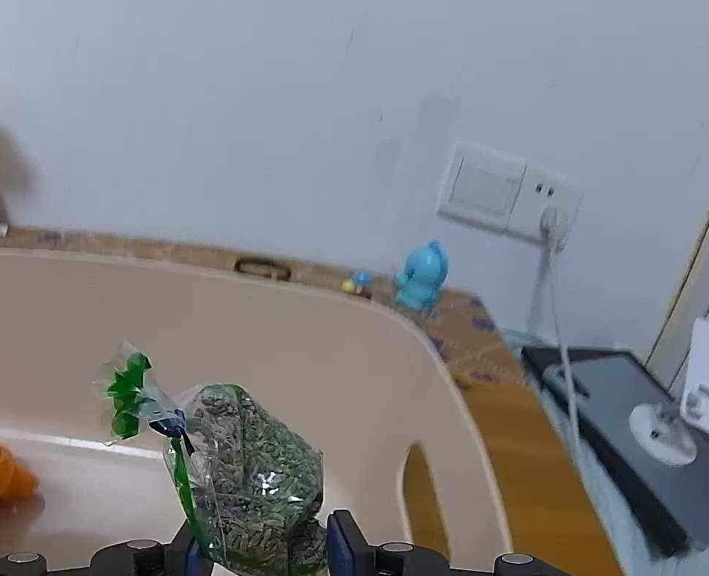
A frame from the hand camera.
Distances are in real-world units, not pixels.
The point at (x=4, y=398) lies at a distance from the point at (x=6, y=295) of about 3 inches.
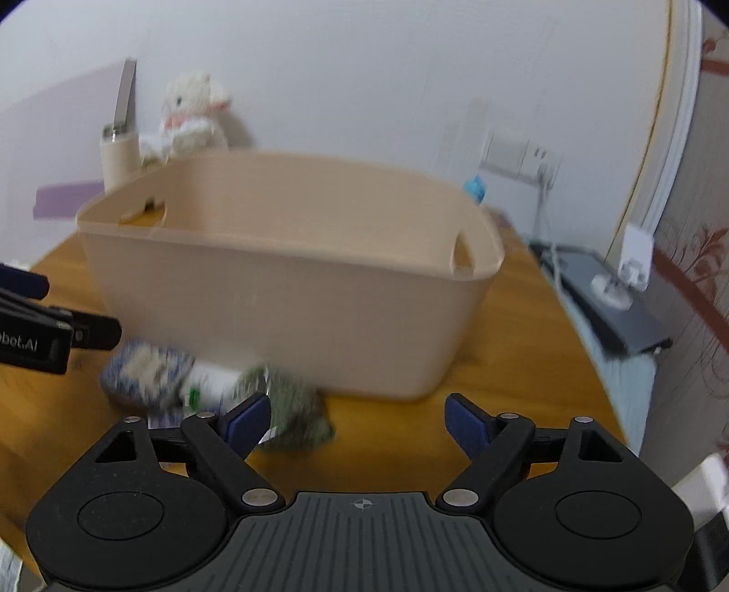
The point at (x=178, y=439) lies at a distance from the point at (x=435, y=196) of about 12 inches.
